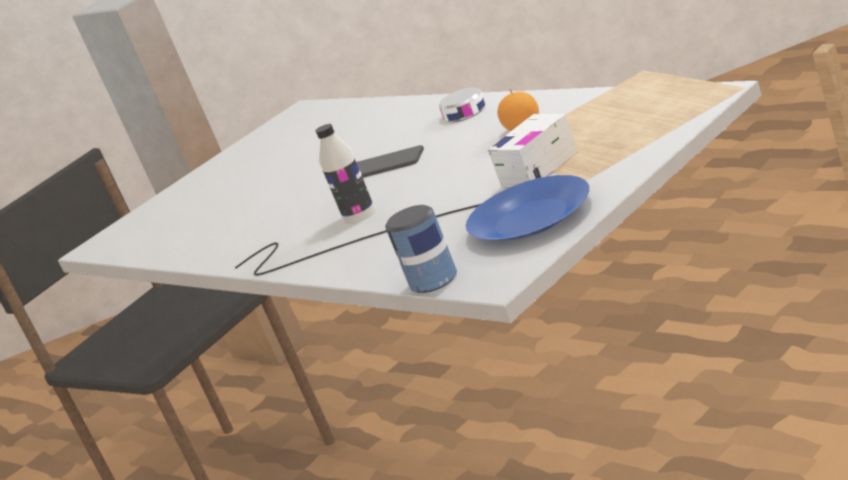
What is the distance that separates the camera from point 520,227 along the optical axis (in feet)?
7.08

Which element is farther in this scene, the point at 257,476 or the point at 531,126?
the point at 257,476

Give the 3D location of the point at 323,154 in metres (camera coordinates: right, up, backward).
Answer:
(-0.166, 0.141, -2.382)

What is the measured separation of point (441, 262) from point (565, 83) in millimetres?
2873

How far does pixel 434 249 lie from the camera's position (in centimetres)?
205.2

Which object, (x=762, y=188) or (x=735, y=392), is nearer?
(x=735, y=392)

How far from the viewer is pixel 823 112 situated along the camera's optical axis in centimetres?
433.4

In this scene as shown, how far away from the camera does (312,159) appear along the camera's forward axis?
2804mm

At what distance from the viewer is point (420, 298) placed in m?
2.08

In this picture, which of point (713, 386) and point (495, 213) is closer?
point (495, 213)

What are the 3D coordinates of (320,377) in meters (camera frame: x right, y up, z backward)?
(-0.284, -0.377, -3.947)

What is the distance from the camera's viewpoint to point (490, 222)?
86.74 inches

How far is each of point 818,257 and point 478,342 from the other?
896 mm

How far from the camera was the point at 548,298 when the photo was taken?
388.6 cm

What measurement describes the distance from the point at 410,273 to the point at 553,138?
0.39 m

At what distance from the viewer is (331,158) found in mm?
2376

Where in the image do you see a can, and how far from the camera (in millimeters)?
(421, 248), 2044 millimeters

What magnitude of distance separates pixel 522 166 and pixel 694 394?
1146 mm
